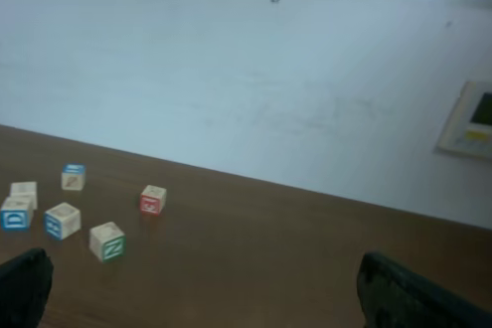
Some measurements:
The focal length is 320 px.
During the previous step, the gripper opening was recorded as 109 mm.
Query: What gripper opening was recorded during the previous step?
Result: 109 mm
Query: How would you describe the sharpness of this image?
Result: The image is somewhat blurry and lacks fine detail.
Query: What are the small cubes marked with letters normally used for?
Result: Children's play and learning letters
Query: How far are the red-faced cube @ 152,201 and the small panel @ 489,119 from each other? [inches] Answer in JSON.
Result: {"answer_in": 23}
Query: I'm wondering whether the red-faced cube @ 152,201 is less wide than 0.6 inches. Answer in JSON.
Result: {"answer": false}
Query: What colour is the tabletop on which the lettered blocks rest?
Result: The tabletop is dark brown.
